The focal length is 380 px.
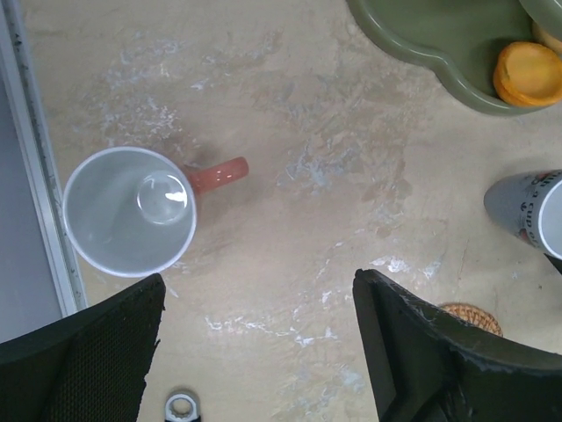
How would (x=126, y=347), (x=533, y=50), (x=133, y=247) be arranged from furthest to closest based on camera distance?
(x=533, y=50), (x=133, y=247), (x=126, y=347)

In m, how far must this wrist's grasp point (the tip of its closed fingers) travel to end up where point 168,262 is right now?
0.110

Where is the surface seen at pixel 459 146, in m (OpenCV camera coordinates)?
(0.166, -0.060, 0.349)

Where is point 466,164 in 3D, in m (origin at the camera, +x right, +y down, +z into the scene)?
(0.174, -0.043, 0.352)

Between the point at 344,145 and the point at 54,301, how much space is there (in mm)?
320

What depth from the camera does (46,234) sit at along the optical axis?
35.4 cm

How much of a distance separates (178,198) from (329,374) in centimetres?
22.3

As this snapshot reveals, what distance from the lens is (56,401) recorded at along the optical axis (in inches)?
2.88

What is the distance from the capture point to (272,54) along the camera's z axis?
1.062 ft

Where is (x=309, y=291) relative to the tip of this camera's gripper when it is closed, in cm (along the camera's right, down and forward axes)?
(3.3, 4.9, 20.8)

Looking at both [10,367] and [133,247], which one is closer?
[10,367]

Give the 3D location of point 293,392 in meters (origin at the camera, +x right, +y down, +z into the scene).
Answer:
(0.012, 0.179, 0.368)

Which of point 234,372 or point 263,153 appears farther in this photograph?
point 234,372

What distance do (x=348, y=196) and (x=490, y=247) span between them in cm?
15.3

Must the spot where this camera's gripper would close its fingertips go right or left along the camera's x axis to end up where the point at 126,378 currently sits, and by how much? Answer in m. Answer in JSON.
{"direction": "left", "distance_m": 0.038}

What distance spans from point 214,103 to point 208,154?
1.72 inches

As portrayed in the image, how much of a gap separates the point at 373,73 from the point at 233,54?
12.4 centimetres

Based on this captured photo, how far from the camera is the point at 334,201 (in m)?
0.346

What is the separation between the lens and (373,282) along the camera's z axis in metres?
0.125

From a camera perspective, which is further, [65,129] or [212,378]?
[212,378]

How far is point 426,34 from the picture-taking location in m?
0.327

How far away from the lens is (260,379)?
0.364 metres

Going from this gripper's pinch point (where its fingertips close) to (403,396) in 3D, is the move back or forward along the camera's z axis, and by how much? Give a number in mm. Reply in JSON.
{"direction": "back", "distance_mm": 52}

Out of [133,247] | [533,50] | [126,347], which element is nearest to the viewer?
[126,347]

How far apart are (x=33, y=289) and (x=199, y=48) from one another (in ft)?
0.867

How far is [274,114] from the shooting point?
33.1 centimetres

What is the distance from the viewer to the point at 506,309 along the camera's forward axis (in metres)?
0.376
